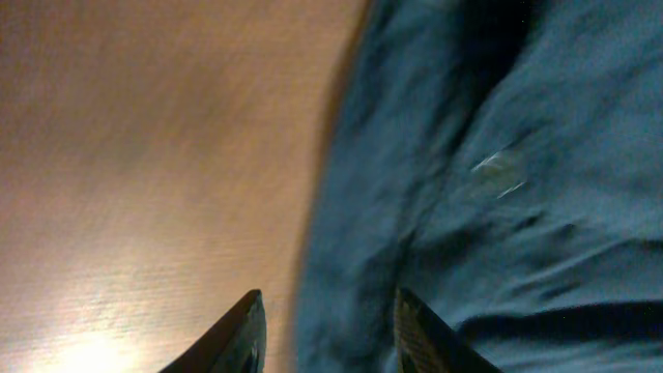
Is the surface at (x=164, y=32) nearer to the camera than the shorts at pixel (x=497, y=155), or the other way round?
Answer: the surface at (x=164, y=32)
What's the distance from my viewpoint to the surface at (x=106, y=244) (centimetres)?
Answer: 13.2 cm
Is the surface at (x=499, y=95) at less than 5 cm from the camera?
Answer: no
